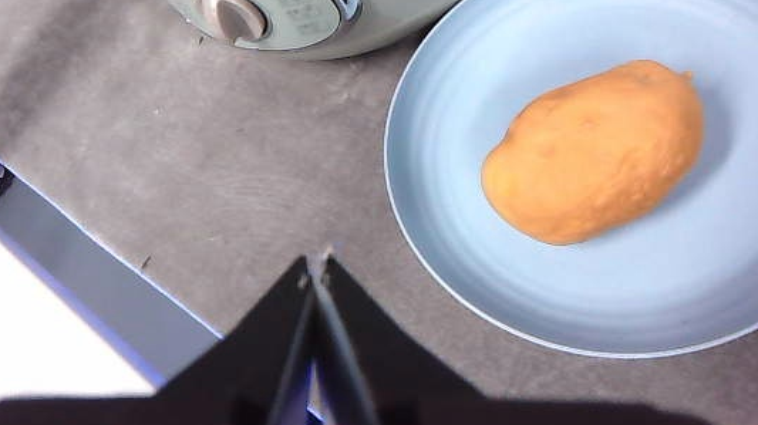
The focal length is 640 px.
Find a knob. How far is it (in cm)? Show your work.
Position in the image: (233, 19)
Opposite edges: (195, 4), (265, 29)
Size in the image = sqrt((265 - 195)^2 + (29 - 4)^2) = 74 px
Physical size ≈ 3.9 cm
Distance from the camera = focal length * physical size / size in the image = 640 * 3.9 / 74 = 33.7 cm
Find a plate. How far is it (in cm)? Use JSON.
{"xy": [666, 284], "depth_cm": 27.1}
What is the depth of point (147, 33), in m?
0.483
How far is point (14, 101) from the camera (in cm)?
52.1
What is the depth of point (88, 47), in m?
0.506
